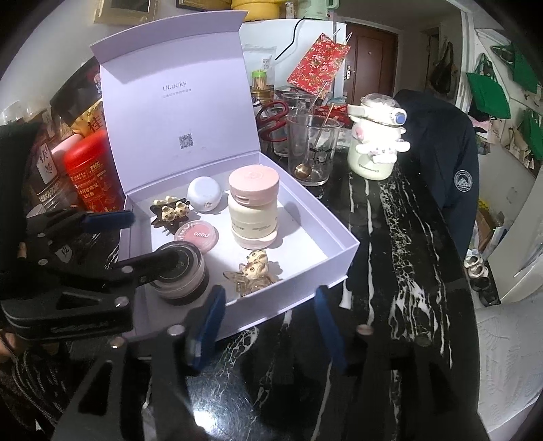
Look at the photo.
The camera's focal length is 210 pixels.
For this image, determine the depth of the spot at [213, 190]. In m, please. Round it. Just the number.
0.28
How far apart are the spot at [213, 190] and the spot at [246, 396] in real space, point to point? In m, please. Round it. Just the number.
0.25
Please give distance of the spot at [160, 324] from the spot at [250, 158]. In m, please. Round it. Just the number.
0.27
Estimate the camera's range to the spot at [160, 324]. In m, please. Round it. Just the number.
0.18
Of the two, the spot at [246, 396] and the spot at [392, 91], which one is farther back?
spot at [392, 91]
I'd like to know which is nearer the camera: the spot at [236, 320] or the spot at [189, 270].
spot at [236, 320]
